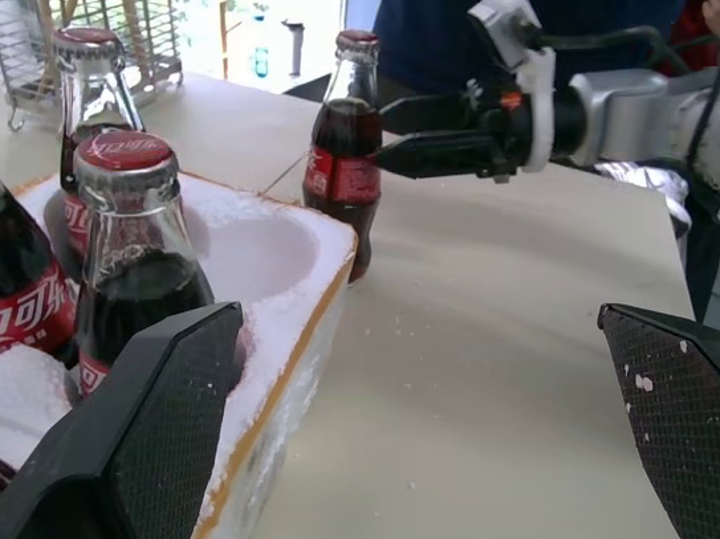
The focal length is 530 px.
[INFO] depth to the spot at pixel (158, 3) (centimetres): 61.3
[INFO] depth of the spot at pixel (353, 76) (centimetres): 32.7
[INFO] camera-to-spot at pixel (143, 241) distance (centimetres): 16.4
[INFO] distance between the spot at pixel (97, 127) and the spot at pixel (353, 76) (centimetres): 15.4
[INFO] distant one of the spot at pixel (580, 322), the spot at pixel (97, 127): spot at pixel (580, 322)
